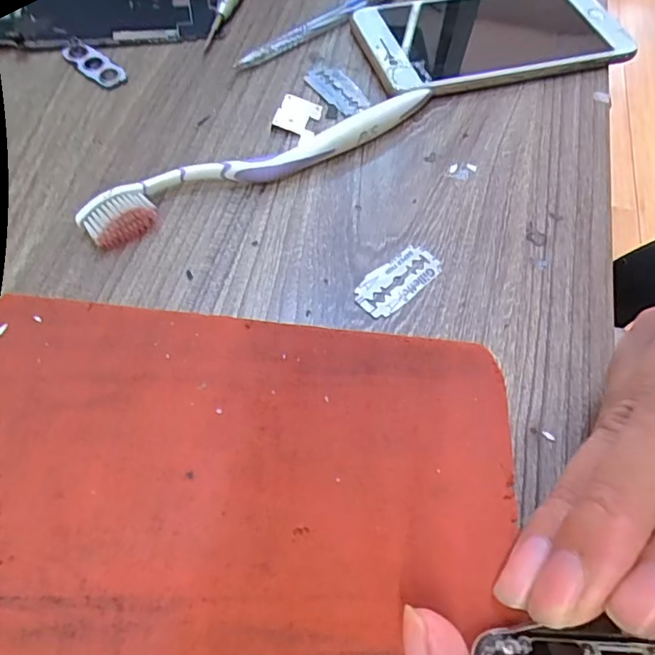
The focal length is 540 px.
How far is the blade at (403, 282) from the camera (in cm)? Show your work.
Opposite edges: (363, 310), (429, 252)
Physical size across the view ≈ 3.7 cm
Apparent size = √((429 - 363)² + (310 - 252)²) = 88 px
Distance = focal length · physical size / apparent size = 540 · 3.7 / 88 = 22.7 cm
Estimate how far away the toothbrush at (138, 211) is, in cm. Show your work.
Opposite edges: (85, 229), (428, 88)
Physical size across the view ≈ 17.5 cm
Apparent size = √((428 - 85)² + (229 - 88)²) = 371 px
Distance = focal length · physical size / apparent size = 540 · 17.5 / 371 = 25.5 cm
